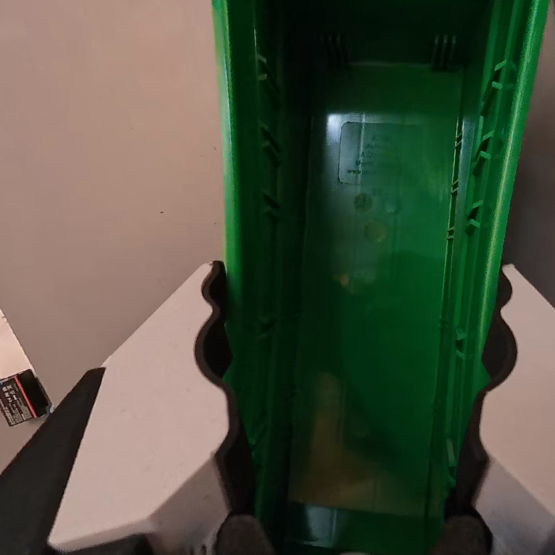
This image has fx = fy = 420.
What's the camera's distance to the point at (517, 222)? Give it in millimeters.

237 millimeters

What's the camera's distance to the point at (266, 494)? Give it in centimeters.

18.4 centimeters

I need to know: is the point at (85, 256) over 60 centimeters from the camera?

no

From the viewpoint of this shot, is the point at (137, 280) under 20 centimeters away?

no

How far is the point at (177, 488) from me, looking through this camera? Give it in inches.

2.6 inches

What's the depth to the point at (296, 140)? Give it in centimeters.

19.7 centimeters

